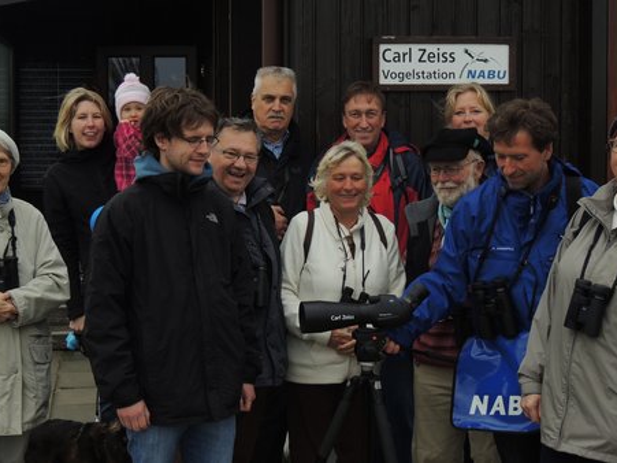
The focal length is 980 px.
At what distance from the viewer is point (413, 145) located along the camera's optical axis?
15.3 feet

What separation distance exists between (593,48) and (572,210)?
1.73 m

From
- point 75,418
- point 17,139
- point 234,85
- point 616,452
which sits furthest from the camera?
point 17,139

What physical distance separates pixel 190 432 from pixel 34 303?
0.93 m

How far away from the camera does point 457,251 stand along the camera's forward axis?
3.48 metres

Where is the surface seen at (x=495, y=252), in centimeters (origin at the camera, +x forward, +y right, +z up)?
(338, 64, -7)

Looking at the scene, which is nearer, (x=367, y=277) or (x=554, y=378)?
(x=554, y=378)

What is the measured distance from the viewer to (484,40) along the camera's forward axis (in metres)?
4.88

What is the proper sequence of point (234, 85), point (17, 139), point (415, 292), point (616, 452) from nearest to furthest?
1. point (616, 452)
2. point (415, 292)
3. point (234, 85)
4. point (17, 139)

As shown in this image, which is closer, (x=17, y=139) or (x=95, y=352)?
(x=95, y=352)

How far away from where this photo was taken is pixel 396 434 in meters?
4.10

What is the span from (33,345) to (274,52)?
1.96 m

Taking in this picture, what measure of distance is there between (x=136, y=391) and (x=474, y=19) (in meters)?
2.79

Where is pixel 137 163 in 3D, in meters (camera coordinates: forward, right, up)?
(3.18, -0.55, 0.22)

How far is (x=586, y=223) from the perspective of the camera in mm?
3028

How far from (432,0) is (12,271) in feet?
8.01

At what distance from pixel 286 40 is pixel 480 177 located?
150 cm

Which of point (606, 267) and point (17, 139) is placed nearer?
point (606, 267)

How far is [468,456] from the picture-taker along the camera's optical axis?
167 inches

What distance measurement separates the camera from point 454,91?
4298mm

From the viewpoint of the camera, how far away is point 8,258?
12.5 feet

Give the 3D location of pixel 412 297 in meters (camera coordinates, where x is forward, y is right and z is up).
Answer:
(3.40, 0.36, -0.23)

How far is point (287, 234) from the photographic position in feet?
12.9
